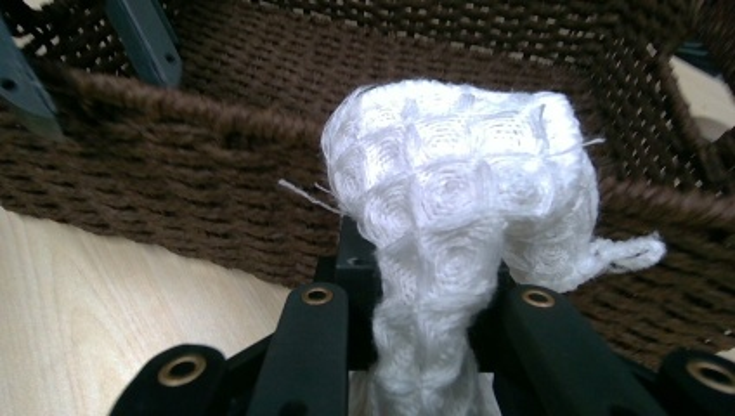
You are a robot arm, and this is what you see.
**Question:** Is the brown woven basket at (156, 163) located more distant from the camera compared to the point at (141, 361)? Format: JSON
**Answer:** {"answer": false}

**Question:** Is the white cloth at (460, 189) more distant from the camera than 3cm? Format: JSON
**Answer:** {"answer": true}

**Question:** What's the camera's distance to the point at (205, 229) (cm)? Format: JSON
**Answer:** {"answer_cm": 17}

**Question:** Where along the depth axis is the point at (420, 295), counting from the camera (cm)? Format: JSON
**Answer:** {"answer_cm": 7}

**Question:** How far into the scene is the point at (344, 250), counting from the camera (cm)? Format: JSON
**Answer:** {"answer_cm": 8}

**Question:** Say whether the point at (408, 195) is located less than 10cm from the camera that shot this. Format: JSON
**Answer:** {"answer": true}

